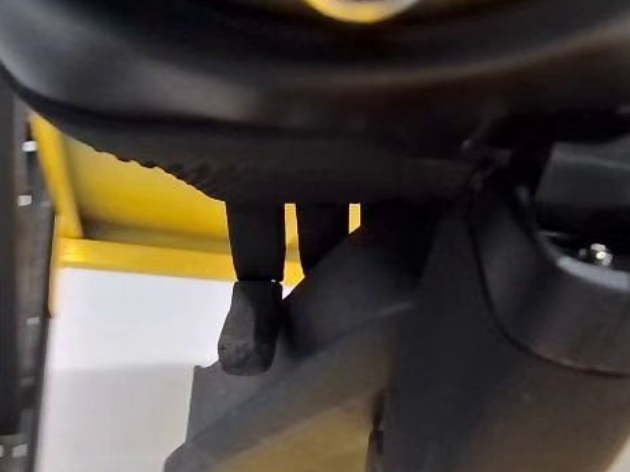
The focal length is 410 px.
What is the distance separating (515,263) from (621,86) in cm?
2.7

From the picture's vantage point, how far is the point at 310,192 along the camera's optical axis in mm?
82

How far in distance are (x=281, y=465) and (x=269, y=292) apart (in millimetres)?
57

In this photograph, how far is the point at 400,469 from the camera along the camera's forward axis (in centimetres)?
8.8

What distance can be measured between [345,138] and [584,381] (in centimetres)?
5.3

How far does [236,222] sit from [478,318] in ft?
0.283

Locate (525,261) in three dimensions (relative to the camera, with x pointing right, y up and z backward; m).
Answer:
(0.031, -0.004, -0.059)

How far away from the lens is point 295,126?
65 millimetres

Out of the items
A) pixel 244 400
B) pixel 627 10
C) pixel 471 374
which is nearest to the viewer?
pixel 627 10

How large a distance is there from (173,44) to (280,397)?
9.0cm

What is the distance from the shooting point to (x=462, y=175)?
6.7 centimetres

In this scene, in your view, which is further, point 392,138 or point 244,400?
point 244,400

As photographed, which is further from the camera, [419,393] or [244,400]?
[244,400]

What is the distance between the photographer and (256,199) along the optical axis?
9.1 centimetres

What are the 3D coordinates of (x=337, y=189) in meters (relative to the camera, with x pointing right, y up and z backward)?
(0.004, 0.008, -0.079)

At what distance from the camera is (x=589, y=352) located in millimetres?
57

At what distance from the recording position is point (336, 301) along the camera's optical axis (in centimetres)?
10.3

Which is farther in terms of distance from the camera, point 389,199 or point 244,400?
point 244,400

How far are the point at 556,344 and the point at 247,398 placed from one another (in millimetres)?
96

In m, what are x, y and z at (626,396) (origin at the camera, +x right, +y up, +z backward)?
(0.050, -0.026, -0.060)

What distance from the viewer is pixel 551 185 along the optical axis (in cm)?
5.9

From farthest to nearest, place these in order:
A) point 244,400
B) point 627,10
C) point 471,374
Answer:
point 244,400, point 471,374, point 627,10

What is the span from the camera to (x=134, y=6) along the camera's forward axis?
5.7cm
